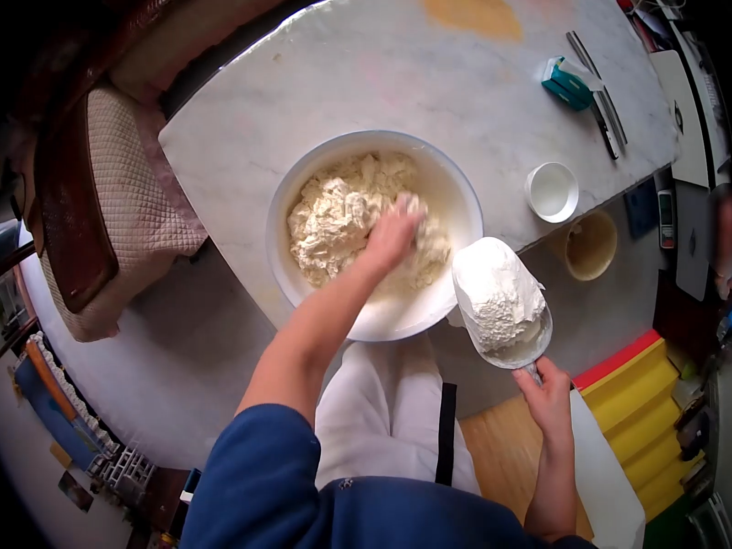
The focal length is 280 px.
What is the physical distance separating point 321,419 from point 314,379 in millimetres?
251

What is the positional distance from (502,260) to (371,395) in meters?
0.406

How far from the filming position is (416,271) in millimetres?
561

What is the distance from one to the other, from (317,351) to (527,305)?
25.4 centimetres

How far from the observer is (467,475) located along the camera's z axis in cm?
41.7

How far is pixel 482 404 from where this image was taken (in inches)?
51.19

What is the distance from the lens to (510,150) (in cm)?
50.6

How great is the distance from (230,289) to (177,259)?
0.255 meters

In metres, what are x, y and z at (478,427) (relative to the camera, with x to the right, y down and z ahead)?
(0.599, 0.841, 1.286)

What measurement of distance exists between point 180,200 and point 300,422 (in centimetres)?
98.3

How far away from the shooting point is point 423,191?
1.684ft

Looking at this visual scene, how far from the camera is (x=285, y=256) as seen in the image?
1.647 feet

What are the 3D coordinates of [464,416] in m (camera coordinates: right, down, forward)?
(0.566, 0.843, 1.443)

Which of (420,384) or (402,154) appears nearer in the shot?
(402,154)

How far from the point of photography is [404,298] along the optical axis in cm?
57.1

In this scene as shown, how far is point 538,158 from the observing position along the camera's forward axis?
0.501 m

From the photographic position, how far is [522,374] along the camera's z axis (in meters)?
0.321

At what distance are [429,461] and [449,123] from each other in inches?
25.92

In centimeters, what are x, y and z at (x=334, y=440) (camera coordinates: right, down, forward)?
(-6.7, 30.9, 46.1)
